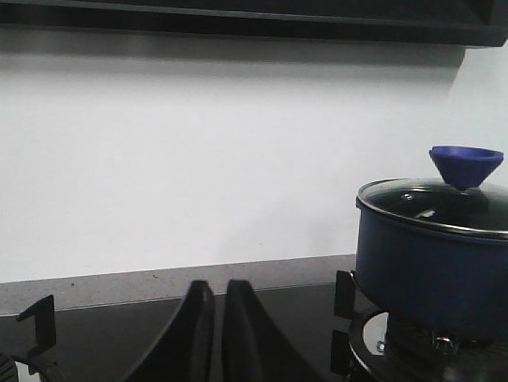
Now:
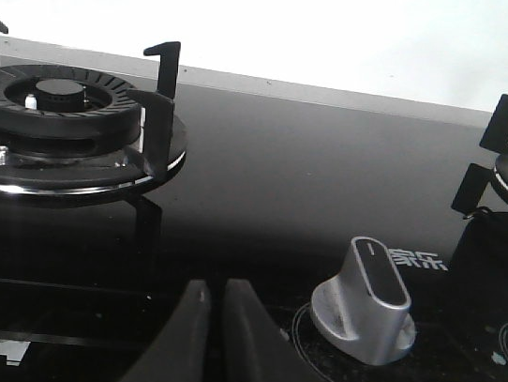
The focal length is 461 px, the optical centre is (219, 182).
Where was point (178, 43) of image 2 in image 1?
[51, 297]
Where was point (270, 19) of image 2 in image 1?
[144, 222]
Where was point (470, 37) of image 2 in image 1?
[313, 202]
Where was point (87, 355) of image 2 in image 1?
out of view
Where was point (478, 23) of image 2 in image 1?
[316, 191]
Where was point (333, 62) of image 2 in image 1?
[208, 244]
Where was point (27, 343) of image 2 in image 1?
out of view
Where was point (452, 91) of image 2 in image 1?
[313, 246]
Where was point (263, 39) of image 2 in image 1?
[142, 239]
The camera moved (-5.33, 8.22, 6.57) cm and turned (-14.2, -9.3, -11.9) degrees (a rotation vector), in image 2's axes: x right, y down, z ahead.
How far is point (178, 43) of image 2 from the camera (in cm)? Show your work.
Same point in image 1: (51, 297)
Lens distortion: small
Without the rotation = (51, 297) rotated by (14.2, 9.3, 11.9) degrees = (127, 152)
Parallax in y = 152 − 43 = 109 px
Pixels from centre = 152 − 182 = -30 px
Depth = (focal length × move down − pixels from centre × move ahead) / parallax = (461 × 8.22 − (-30) × 6.57) / 109 = (3789.42 − (-197.1)) / 109 = 3986.52 / 109 = 36.6 cm
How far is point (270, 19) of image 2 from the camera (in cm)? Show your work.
Same point in image 1: (144, 222)
Lens distortion: small
Without the rotation = (144, 222) rotated by (14.2, 9.3, 11.9) degrees = (224, 99)
Parallax in y = 99 − 19 = 80 px
Pixels from centre = 99 − 182 = -83 px
Depth = (focal length × move down − pixels from centre × move ahead) / parallax = (461 × 8.22 − (-83) × 6.57) / 80 = (3789.42 − (-545.31)) / 80 = 4334.73 / 80 = 54.2 cm
